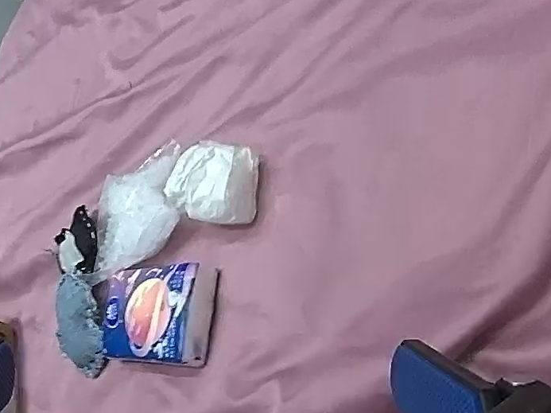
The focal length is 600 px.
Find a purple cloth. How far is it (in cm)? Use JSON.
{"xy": [502, 6], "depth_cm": 25.3}
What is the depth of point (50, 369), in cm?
40.1
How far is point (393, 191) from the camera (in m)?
0.26
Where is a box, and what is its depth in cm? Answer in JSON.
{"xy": [158, 312], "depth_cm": 30.4}
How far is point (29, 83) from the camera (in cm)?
63.5
